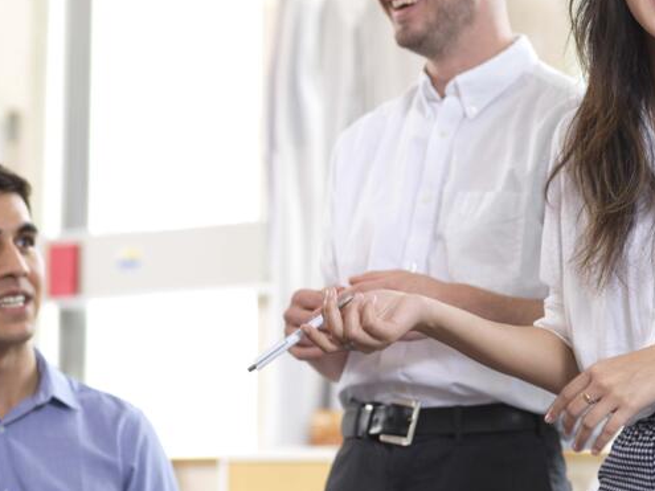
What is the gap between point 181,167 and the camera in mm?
7466

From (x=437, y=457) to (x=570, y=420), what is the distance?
666mm

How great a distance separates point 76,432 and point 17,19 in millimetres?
4758

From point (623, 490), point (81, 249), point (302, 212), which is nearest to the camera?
point (623, 490)

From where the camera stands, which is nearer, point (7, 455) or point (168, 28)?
point (7, 455)

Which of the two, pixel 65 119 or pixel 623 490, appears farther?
pixel 65 119

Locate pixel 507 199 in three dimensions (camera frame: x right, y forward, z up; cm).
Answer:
(23, 282, 6)

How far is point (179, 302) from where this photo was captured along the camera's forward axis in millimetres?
7372

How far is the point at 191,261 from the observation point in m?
6.88

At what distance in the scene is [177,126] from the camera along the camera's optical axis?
7481mm

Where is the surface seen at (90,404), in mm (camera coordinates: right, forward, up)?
(-342, 3265, -230)

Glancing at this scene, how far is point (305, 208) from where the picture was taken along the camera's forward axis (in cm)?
596

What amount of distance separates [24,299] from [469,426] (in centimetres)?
82

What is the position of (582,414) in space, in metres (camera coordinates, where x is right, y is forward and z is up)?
(0.24, 2.04, -0.16)

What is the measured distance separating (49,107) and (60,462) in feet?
15.0

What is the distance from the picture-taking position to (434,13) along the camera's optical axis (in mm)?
2992

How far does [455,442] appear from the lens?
276 centimetres

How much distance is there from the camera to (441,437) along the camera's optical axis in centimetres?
277

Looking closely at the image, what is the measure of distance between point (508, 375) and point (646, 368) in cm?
59

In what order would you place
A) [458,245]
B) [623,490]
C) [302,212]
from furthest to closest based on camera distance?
[302,212], [458,245], [623,490]

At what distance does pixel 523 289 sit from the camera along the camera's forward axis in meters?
2.80

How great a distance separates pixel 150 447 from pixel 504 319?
2.36 ft

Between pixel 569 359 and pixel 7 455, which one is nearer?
pixel 569 359
